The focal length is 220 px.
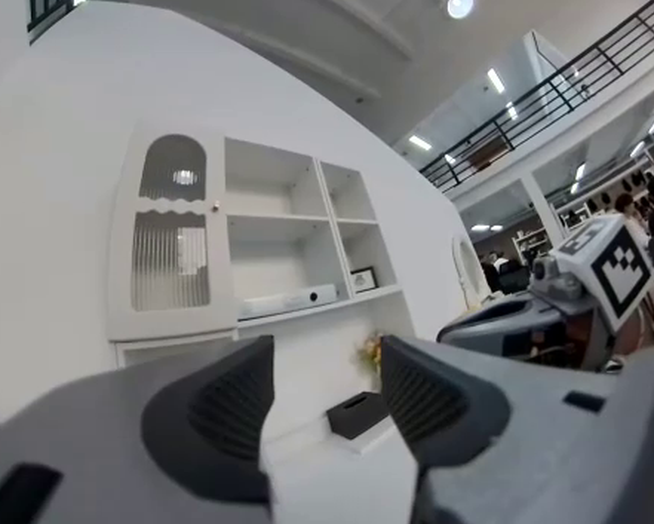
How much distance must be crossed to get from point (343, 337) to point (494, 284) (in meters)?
3.086

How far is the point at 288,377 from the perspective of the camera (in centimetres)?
79.8

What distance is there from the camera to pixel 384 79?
169.00 inches

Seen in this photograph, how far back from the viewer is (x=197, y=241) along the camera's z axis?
538mm

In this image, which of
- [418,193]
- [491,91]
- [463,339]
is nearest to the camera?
[463,339]

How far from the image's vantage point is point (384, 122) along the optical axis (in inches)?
204.61

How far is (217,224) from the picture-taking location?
576 millimetres

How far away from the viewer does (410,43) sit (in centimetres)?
337.6

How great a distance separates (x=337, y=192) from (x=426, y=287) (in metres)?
0.920

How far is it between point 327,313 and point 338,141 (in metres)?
1.258

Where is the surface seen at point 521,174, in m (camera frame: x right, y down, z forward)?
(3.479, -1.440, 3.005)

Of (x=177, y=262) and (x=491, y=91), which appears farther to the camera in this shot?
(x=491, y=91)

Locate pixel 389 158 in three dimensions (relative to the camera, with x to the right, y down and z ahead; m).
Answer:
(0.600, -0.984, 1.935)

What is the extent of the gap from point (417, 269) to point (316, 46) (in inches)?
188.42

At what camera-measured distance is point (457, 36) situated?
9.560 feet

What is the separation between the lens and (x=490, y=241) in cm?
668.2

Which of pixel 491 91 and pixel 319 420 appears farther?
pixel 491 91

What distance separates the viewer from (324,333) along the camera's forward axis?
94.6 cm

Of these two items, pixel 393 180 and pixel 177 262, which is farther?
pixel 393 180

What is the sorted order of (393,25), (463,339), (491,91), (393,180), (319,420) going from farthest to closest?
(491,91) > (393,25) > (393,180) > (319,420) > (463,339)

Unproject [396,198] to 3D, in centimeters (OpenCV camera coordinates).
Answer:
(57.0, -51.1, 171.4)

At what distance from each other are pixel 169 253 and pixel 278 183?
2.203ft

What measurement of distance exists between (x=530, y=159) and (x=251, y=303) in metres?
4.777
